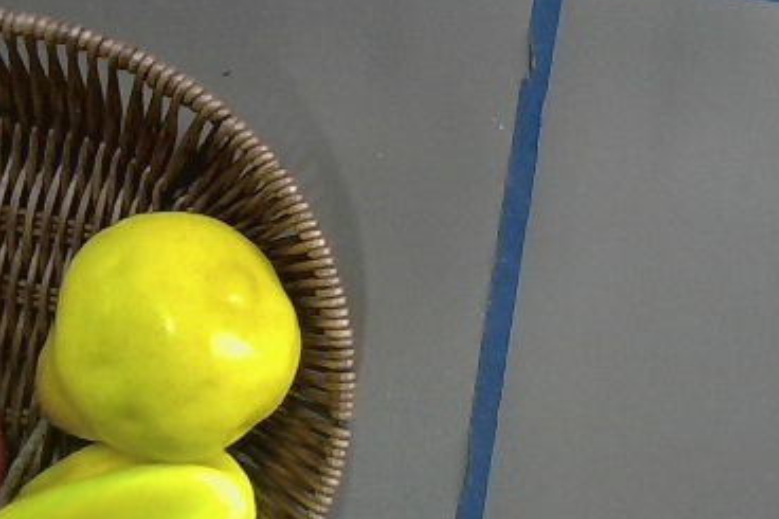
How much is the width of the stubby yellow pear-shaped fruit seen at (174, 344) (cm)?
7.2
